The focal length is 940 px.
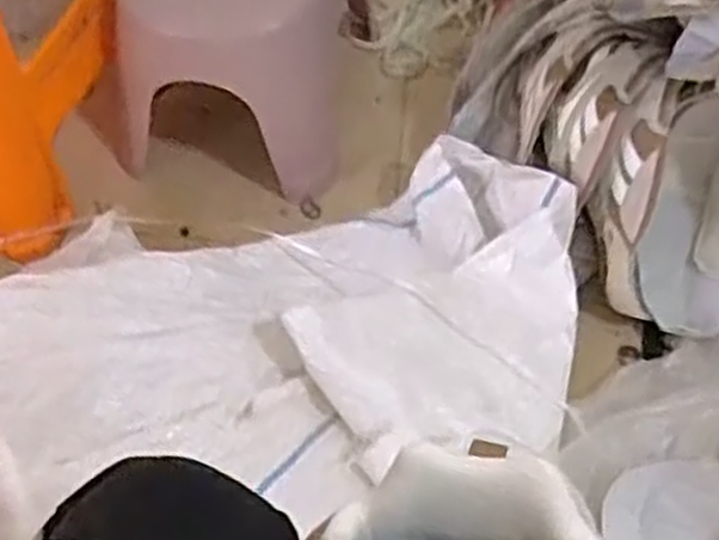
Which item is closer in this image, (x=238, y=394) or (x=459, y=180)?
(x=238, y=394)

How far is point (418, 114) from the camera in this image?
3.470 ft

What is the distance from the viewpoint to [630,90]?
85.9cm

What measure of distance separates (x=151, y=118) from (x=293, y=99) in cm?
14.3

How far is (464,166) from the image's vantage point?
90.1 cm

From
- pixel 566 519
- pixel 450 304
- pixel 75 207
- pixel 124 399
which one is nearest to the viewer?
pixel 566 519

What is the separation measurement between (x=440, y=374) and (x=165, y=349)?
224 millimetres

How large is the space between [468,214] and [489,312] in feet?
0.366

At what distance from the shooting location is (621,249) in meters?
0.852

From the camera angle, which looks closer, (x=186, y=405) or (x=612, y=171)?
(x=186, y=405)

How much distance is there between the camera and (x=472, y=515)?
0.371 meters

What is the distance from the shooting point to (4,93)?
0.833 meters

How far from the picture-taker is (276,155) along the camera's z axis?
0.958 m

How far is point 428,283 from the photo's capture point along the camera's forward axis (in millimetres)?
862

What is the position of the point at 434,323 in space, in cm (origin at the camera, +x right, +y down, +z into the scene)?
(6.0, 4.5, 77.7)

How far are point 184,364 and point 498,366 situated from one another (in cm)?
25.6

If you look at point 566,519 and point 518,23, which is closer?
point 566,519

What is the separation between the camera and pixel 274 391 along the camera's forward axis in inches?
29.90

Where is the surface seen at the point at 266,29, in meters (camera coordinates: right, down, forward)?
(-0.091, -0.230, 0.938)

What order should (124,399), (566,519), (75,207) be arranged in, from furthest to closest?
(75,207)
(124,399)
(566,519)

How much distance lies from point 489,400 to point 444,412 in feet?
0.136

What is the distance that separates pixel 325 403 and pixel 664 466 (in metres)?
0.263

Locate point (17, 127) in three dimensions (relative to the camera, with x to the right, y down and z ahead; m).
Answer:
(-0.312, -0.129, 0.856)
